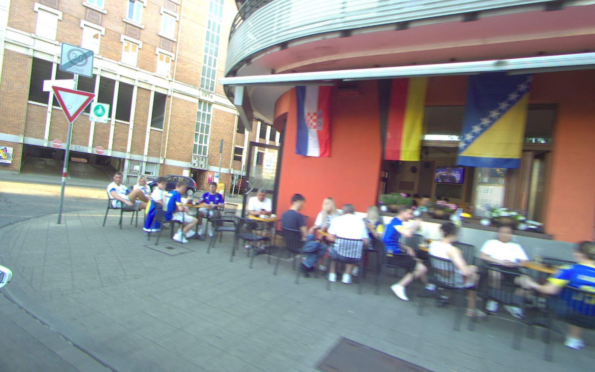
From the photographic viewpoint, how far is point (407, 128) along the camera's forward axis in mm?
5552

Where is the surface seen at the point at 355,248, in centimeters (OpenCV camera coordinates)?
(85, 77, 453)

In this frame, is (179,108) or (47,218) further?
(179,108)

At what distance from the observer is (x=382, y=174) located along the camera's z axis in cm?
628

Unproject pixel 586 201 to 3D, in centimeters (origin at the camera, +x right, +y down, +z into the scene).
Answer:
(439, 11, 466)

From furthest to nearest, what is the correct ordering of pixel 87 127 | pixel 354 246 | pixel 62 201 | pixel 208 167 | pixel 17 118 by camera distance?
pixel 208 167
pixel 87 127
pixel 17 118
pixel 62 201
pixel 354 246

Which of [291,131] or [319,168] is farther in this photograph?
[291,131]

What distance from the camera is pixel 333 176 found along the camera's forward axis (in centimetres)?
653

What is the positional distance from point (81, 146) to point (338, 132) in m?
24.1

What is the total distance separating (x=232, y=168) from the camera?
31267 millimetres

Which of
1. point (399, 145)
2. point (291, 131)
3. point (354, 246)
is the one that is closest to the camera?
point (354, 246)

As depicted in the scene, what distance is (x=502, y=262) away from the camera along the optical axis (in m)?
4.58

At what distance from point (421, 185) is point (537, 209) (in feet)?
29.8

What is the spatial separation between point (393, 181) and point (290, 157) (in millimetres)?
9738

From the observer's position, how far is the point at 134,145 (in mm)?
25662

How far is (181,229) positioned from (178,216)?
467mm

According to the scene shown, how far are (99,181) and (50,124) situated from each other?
5.08 meters

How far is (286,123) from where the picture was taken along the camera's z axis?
25.6 ft

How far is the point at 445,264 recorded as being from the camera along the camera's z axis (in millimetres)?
3756

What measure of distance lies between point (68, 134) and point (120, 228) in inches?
820

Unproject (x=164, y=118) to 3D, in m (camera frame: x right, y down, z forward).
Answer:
(-11.86, -6.40, 26.98)

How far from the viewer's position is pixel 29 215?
7915 mm

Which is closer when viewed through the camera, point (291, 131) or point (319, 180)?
point (319, 180)
